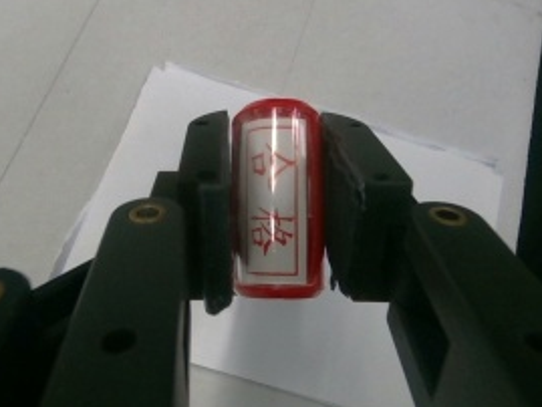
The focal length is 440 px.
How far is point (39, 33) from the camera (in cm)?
18.5
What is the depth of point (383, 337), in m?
0.156
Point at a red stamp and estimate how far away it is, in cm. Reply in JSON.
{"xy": [277, 200], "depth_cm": 10.2}
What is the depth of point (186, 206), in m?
0.086
